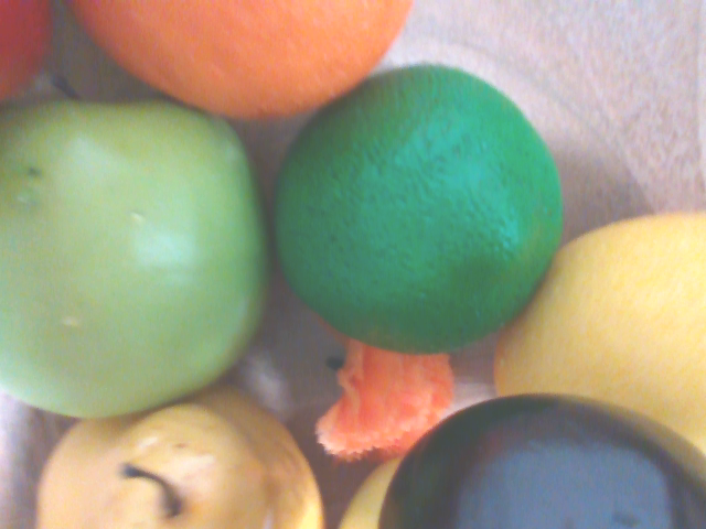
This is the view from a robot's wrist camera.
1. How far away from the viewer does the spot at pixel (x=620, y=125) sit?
0.21 m
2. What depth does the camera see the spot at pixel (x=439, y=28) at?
0.21 m
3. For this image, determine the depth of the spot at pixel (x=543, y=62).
0.21 m
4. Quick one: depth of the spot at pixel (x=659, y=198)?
0.21 m
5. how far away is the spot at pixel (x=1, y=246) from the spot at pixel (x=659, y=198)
0.18 m
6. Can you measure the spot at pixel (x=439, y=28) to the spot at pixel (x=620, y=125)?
0.06 m
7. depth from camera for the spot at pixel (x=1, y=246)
0.15 m
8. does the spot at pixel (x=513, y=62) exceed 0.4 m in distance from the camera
No
